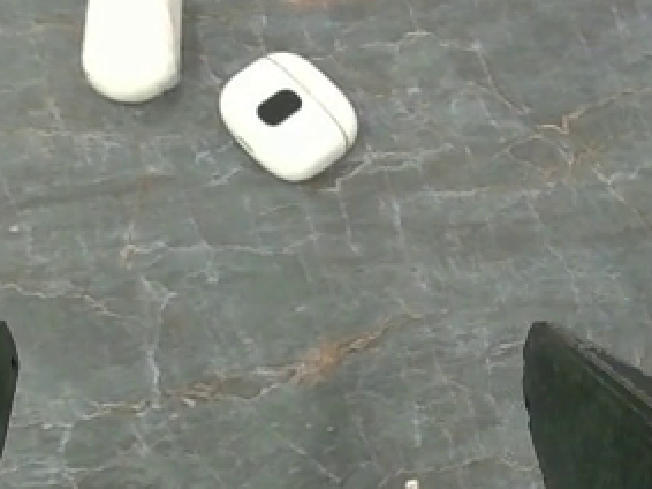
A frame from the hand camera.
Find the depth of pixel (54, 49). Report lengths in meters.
0.380 m
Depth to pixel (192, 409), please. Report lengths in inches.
12.7 in
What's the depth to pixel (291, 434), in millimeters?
324 mm
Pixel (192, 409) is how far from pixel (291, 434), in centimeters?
3.7 cm
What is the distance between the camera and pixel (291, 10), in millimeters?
405 mm
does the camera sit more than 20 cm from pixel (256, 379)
Yes
